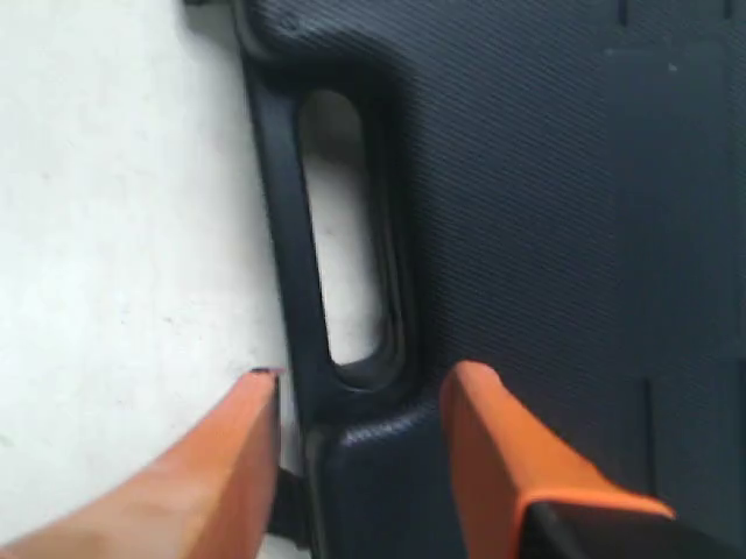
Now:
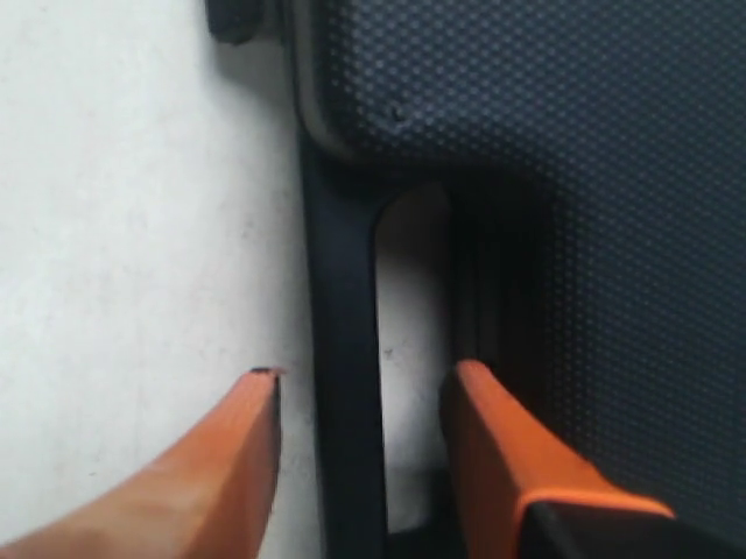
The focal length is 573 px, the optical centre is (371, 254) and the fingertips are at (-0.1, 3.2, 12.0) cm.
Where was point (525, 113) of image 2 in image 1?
[369, 23]
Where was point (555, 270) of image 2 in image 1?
[407, 147]
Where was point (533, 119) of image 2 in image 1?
[375, 26]
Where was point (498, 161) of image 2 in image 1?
[357, 55]
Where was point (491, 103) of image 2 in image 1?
[348, 17]
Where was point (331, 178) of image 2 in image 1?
[267, 85]
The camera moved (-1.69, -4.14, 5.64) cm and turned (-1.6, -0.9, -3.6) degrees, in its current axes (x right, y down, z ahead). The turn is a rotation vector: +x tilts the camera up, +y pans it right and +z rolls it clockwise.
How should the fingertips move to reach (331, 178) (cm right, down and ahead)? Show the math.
Match in image 1: (267, 85)
Lens distortion: small
Corrected for the turn = (267, 85) rotated by (1.6, 0.9, 3.6) degrees = (287, 62)
Disparity in y = 62 − 178 = -116 px
Pixels from centre = 62 − 254 = -192 px
Depth = (focal length × move down − pixels from centre × move ahead) / disparity = (573 × (-4.14) − (-192) × 5.64) / (-116) = (-2372.22 − (-1082.88)) / (-116) = -1289.34 / (-116) = 11.1 cm
Right of the camera = (x − centre x) × depth / focal length = (331 − 371) × 11.1 / 573 = -0.8 cm
Down from the camera = (y − centre y) × depth / focal length = (178 − 254) × 11.1 / 573 = -1.5 cm
From the fingertips = (right, down, depth) − fingertips = (-0.8, -1.5, 11.1) − (-0.1, 3.2, 12.0) = (-0.7, -4.7, -0.9) cm
If I closed now, would that point be between the fingertips? no
